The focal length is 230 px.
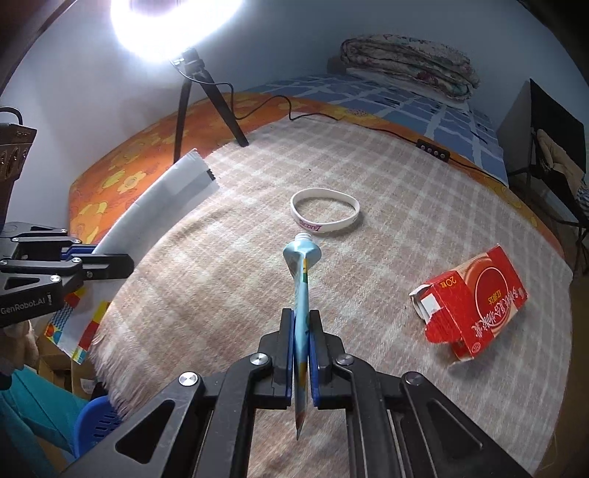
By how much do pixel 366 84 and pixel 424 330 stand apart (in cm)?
109.4

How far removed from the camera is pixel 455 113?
2.182 ft

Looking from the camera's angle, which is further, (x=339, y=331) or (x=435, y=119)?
(x=435, y=119)

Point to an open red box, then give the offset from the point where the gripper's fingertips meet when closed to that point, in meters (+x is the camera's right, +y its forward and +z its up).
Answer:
(471,302), offset (0.152, 0.023, -0.004)

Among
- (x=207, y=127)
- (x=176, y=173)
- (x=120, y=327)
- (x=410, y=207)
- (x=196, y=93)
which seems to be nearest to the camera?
(x=176, y=173)

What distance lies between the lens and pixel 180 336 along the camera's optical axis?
16.5 cm

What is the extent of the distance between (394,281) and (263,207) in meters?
0.156

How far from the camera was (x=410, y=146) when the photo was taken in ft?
1.033

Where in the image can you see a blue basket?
[94, 418]

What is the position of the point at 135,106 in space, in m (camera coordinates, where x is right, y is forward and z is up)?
(-0.520, 0.470, 0.483)

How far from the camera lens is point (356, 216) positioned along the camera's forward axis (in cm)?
22.3

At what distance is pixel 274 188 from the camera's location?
265mm

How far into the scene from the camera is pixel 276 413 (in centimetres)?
13.2

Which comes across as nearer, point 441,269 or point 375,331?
point 375,331

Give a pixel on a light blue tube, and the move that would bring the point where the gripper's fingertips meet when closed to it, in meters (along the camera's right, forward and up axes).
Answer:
[302, 283], offset (0.002, -0.022, 0.023)

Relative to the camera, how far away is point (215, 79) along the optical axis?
63.4cm

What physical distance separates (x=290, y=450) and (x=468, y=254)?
0.851 ft

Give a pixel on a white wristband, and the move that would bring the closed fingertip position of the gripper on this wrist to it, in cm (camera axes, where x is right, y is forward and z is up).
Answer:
(325, 214), offset (2.9, 10.7, 8.1)

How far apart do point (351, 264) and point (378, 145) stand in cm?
24.3

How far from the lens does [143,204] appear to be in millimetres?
134

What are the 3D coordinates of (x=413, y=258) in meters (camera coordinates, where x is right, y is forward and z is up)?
(0.116, 0.203, -0.002)
